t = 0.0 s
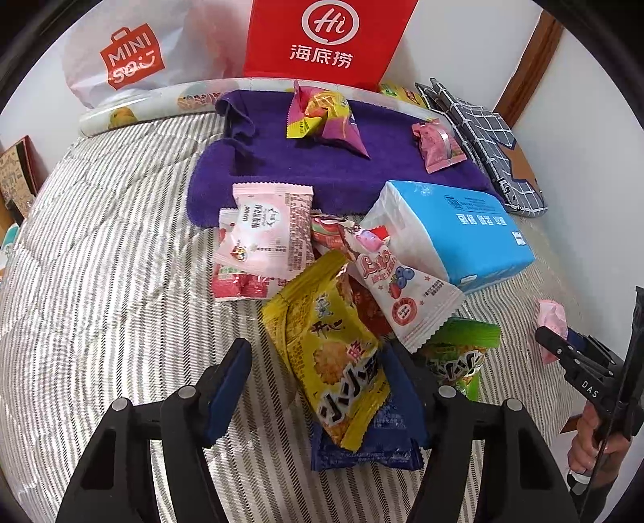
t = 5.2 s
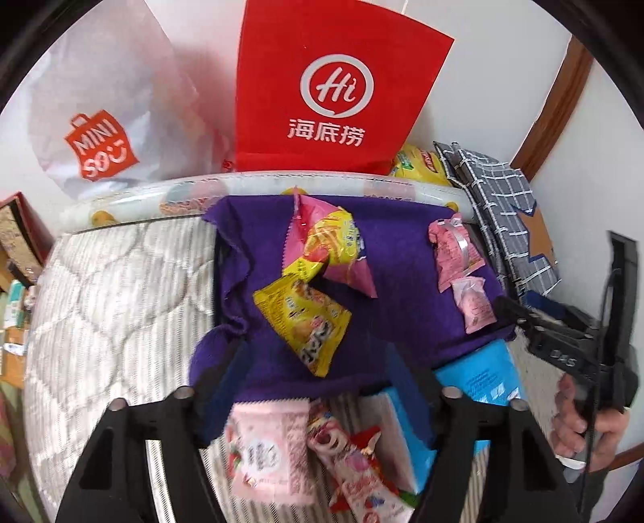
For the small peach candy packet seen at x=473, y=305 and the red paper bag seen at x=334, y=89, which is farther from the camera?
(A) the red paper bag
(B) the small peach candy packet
B
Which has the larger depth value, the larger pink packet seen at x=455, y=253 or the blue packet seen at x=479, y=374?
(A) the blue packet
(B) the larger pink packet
B
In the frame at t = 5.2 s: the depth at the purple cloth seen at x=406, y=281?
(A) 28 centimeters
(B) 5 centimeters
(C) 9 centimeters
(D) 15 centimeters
A
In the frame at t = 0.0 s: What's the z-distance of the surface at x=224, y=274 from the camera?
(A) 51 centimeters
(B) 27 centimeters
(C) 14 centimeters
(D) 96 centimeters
C
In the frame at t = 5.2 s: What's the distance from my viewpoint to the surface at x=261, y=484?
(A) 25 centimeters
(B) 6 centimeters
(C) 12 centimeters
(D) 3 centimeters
C
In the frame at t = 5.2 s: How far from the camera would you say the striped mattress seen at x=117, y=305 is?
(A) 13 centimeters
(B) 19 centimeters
B
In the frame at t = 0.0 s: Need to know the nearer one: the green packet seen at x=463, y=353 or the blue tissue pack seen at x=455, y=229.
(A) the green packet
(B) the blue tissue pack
A
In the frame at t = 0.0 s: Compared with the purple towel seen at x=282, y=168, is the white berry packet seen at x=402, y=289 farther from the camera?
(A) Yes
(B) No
B
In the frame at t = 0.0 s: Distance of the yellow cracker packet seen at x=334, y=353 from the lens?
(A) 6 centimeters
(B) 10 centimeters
B
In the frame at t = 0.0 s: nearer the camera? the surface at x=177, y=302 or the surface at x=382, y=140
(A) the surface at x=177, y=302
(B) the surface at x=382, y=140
A
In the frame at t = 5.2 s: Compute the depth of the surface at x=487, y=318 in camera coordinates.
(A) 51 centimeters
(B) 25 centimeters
B
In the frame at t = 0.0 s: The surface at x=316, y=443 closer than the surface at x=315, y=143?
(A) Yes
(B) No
A
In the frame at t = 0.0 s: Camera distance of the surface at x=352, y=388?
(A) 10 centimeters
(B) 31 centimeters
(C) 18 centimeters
A
